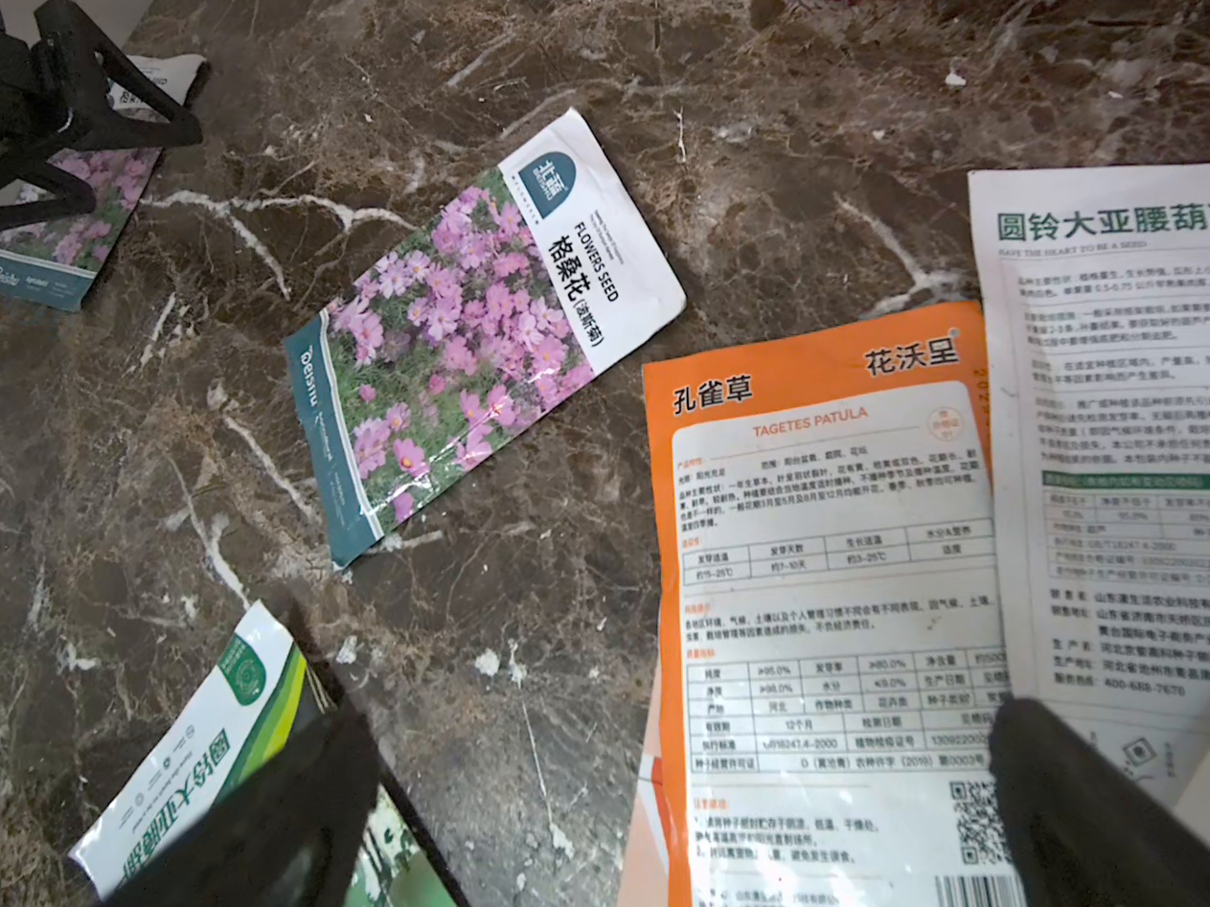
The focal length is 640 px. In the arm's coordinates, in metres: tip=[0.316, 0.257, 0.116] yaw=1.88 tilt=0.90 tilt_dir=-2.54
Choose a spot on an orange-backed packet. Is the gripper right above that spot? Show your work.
Orange-backed packet: at (820, 441)
Going straight down, the gripper lands at: (796, 700)
Error right in the image ≈ 0.012 m
Error up in the image ≈ 0.067 m
Image right, in the arm's axes = (cos(yaw), sin(yaw)) = (cos(1.88), sin(1.88)) = (-0.304, 0.953)
Image up, in the arm's axes = (-sin(yaw), cos(yaw)) = (-0.953, -0.304)
Move = error right * image right + error up * image up = 0.012 * (-0.304, 0.953) + 0.067 * (-0.953, -0.304) = (-0.067, -0.009) m
Target = tip + move = (0.316, 0.257) + (-0.067, -0.009) = (0.249, 0.248) m
Length of the move = sqrt((-0.067)^2 + (-0.009)^2) = 0.068 m
Lined up (within 0.02 m)? 0.068 >= 0.02, so no
